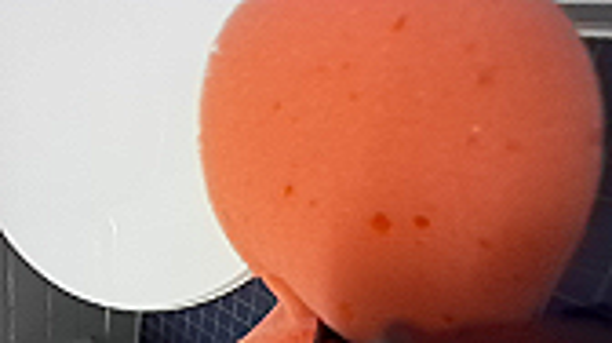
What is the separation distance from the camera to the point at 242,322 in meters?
0.833

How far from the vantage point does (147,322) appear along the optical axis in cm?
104.1

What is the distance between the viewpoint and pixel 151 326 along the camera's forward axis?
1.033 metres

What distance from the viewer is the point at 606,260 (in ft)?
1.492

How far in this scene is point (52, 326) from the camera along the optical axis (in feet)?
2.695
